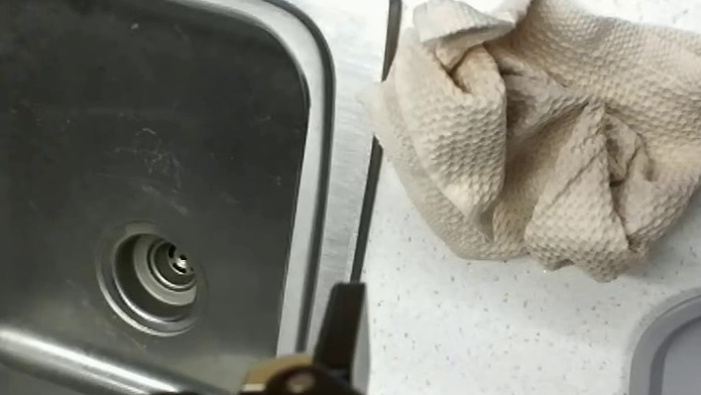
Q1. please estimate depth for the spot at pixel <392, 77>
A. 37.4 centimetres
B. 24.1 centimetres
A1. A

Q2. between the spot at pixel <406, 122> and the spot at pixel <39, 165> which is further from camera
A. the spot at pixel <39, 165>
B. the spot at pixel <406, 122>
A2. A

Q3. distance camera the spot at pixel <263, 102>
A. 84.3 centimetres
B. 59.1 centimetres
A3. B

